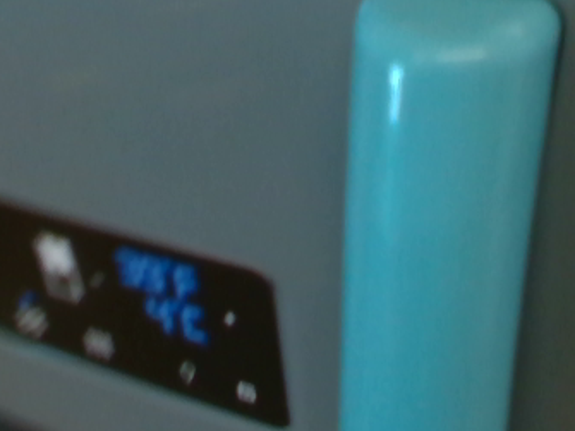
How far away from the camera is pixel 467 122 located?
0.107 meters

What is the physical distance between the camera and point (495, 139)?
0.108 m

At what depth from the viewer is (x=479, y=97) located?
10.6cm

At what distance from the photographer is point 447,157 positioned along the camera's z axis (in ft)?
0.355

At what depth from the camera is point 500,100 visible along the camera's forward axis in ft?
0.351

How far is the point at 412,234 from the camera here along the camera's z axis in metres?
0.112

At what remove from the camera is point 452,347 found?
118 millimetres
